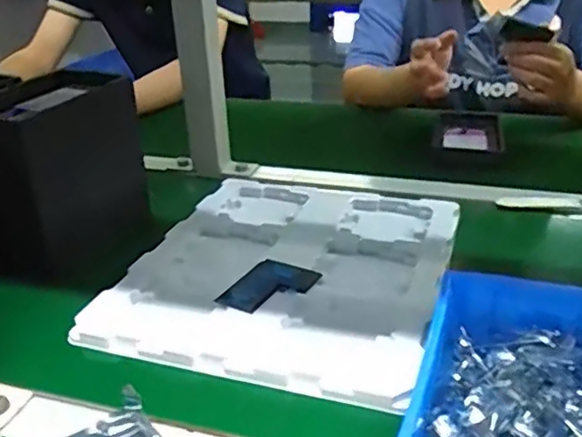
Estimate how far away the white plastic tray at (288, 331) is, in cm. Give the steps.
Endpoints: (75, 316), (415, 383)
True size: about 32.8 cm
Size in the image = sqrt((415 - 75)^2 + (383 - 316)^2) = 347 px
Focal length: about 620 px
Distance from the camera = focal length * true size / size in the image = 620 * 32.8 / 347 = 58.6 cm
